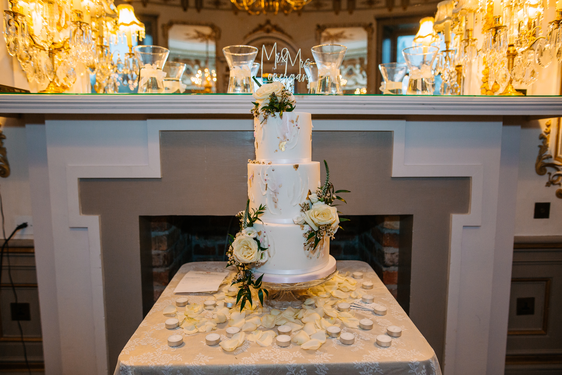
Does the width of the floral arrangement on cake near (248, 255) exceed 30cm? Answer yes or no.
No
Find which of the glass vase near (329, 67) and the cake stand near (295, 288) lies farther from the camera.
glass vase
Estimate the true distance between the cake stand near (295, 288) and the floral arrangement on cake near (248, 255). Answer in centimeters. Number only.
19.4
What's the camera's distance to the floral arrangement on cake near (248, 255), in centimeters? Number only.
114.3
